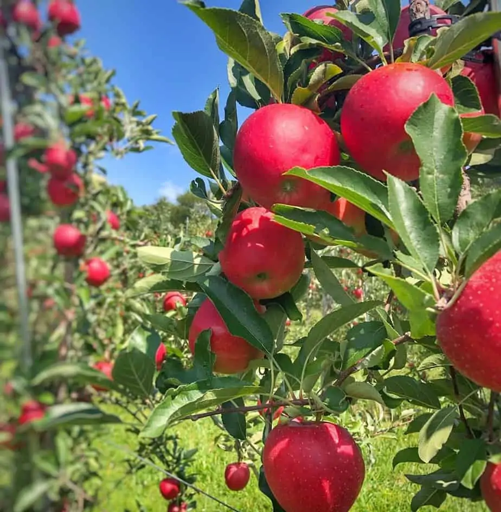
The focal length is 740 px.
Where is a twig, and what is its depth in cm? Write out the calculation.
Position in the image: (364, 359)
Edge pixels: (334, 383), (410, 333)
Apparent size = sqrt((410 - 334)**2 + (383 - 333)**2) = 91 px
Real size ~ 6.9 cm
Depth = focal length * real size / apparent size = 740 * 6.9 / 91 = 56.1 cm
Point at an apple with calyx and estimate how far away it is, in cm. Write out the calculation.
Position in the image: (388, 116)
Edge pixels: (365, 171), (412, 63)
Apparent size = sqrt((412 - 365)**2 + (171 - 63)**2) = 118 px
Real size ~ 7.8 cm
Depth = focal length * real size / apparent size = 740 * 7.8 / 118 = 48.9 cm
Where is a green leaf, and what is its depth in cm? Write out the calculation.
Position in the image: (438, 155)
Edge pixels: (432, 95), (444, 223)
Apparent size = sqrt((444 - 432)**2 + (223 - 95)**2) = 129 px
Real size ~ 8.0 cm
Depth = focal length * real size / apparent size = 740 * 8.0 / 129 = 45.9 cm
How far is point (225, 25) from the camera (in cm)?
50.2
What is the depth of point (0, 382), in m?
0.61
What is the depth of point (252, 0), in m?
0.60
